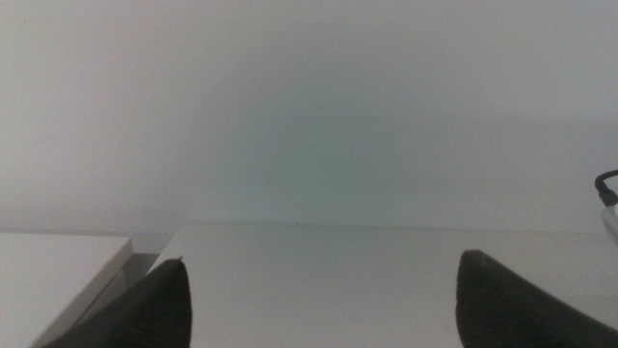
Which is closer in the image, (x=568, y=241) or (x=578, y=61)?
(x=578, y=61)

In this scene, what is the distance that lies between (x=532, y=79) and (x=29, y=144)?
70.5cm

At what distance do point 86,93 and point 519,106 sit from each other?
590mm

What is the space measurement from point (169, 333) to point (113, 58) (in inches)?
22.53

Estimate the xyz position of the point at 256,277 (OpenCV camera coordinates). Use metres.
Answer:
(-0.063, 0.123, 0.521)

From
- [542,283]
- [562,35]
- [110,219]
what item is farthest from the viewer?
[110,219]

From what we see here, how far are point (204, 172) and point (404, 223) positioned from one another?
1.006ft

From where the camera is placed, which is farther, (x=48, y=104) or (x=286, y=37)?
(x=48, y=104)

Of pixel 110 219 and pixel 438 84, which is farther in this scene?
pixel 110 219

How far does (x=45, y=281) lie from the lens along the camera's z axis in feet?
1.64

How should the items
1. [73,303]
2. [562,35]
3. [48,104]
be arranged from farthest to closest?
[48,104], [562,35], [73,303]

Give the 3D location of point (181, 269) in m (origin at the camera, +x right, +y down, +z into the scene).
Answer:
(-0.032, 0.024, 0.112)

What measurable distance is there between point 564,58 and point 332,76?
0.986 ft

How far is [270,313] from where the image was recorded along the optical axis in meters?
0.46

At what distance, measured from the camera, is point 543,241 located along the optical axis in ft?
2.04

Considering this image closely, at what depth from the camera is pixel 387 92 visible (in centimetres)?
59.3

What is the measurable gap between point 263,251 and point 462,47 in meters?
0.37

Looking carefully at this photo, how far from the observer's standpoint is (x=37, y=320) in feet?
1.42

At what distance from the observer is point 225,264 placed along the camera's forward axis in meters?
0.55

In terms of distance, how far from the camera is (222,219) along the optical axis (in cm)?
67.1

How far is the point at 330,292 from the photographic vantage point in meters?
0.49

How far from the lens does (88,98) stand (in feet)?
2.00

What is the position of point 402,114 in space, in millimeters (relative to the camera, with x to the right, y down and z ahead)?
(129, -81, 603)
